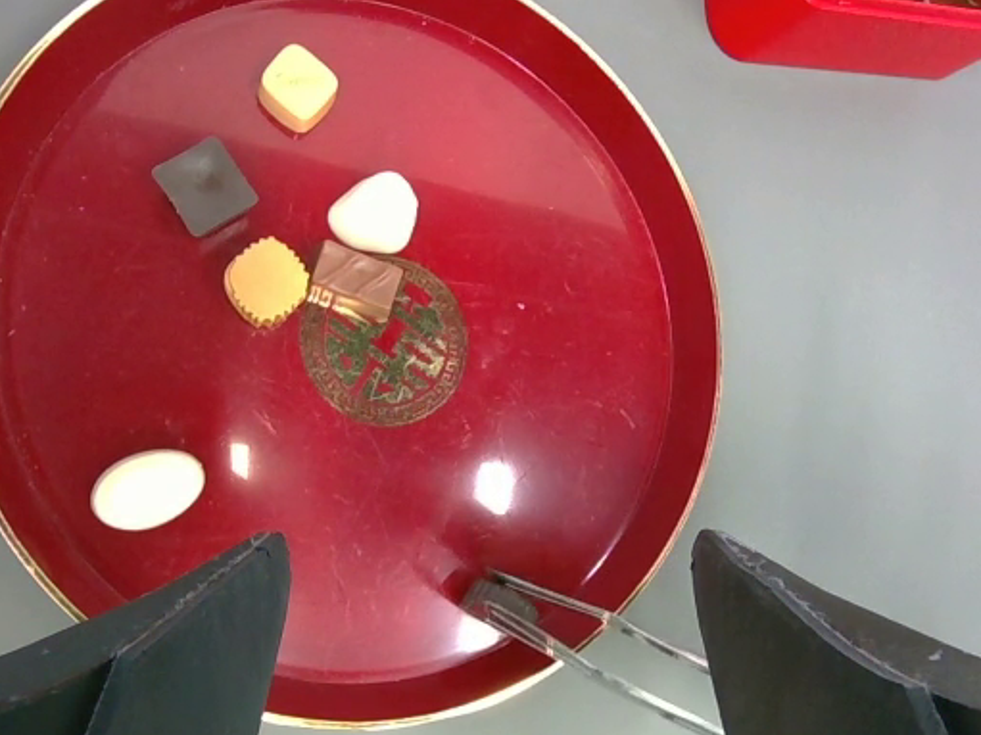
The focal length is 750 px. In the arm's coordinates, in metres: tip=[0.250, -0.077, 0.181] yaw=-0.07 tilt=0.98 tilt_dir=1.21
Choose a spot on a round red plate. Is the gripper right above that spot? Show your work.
Round red plate: at (551, 263)
Where the gripper would land: (334, 523)
Error right in the picture ≈ 0.095 m
Error up in the picture ≈ 0.114 m
Picture right, in the arm's axes = (cos(yaw), sin(yaw)) = (cos(-0.07), sin(-0.07)) = (0.998, -0.070)
Picture up, in the arm's axes = (-sin(yaw), cos(yaw)) = (0.070, 0.998)
Move = error right * picture right + error up * picture up = 0.095 * (0.998, -0.070) + 0.114 * (0.070, 0.998) = (0.103, 0.107) m
Target = tip + move = (0.250, -0.077) + (0.103, 0.107) = (0.353, 0.030) m
Distance to move = sqrt(0.103^2 + 0.107^2) = 0.149 m
Lined up (within 0.02 m)? 0.149 >= 0.02, so no
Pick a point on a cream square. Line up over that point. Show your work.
Cream square: at (298, 87)
Where the gripper would land: (334, 523)
Error right in the picture ≈ -0.020 m
Error up in the picture ≈ 0.166 m
Picture right, in the arm's axes = (cos(yaw), sin(yaw)) = (cos(-0.07), sin(-0.07)) = (0.998, -0.070)
Picture up, in the arm's axes = (-sin(yaw), cos(yaw)) = (0.070, 0.998)
Move = error right * picture right + error up * picture up = -0.020 * (0.998, -0.070) + 0.166 * (0.070, 0.998) = (-0.008, 0.167) m
Target = tip + move = (0.250, -0.077) + (-0.008, 0.167) = (0.242, 0.090) m
Distance to move = sqrt((-0.008)^2 + 0.167^2) = 0.167 m
Lined up before the move (within 0.02 m)? 0.167 >= 0.02, so no
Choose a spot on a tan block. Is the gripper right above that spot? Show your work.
Tan block: at (356, 283)
Where the gripper would land: (334, 523)
Error right in the picture ≈ 0.005 m
Error up in the picture ≈ 0.095 m
Picture right, in the arm's axes = (cos(yaw), sin(yaw)) = (cos(-0.07), sin(-0.07)) = (0.998, -0.070)
Picture up, in the arm's axes = (-sin(yaw), cos(yaw)) = (0.070, 0.998)
Move = error right * picture right + error up * picture up = 0.005 * (0.998, -0.070) + 0.095 * (0.070, 0.998) = (0.012, 0.094) m
Target = tip + move = (0.250, -0.077) + (0.012, 0.094) = (0.262, 0.017) m
Distance to move = sqrt(0.012^2 + 0.094^2) = 0.095 m
Lined up (within 0.02 m)? 0.095 >= 0.02, so no
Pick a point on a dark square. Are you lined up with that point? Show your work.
Dark square: at (208, 187)
Where the gripper would land: (334, 523)
Error right in the picture ≈ -0.051 m
Error up in the picture ≈ 0.120 m
Picture right, in the arm's axes = (cos(yaw), sin(yaw)) = (cos(-0.07), sin(-0.07)) = (0.998, -0.070)
Picture up, in the arm's axes = (-sin(yaw), cos(yaw)) = (0.070, 0.998)
Move = error right * picture right + error up * picture up = -0.051 * (0.998, -0.070) + 0.120 * (0.070, 0.998) = (-0.042, 0.123) m
Target = tip + move = (0.250, -0.077) + (-0.042, 0.123) = (0.208, 0.046) m
Distance to move = sqrt((-0.042)^2 + 0.123^2) = 0.130 m
Lined up (within 0.02 m)? 0.130 >= 0.02, so no
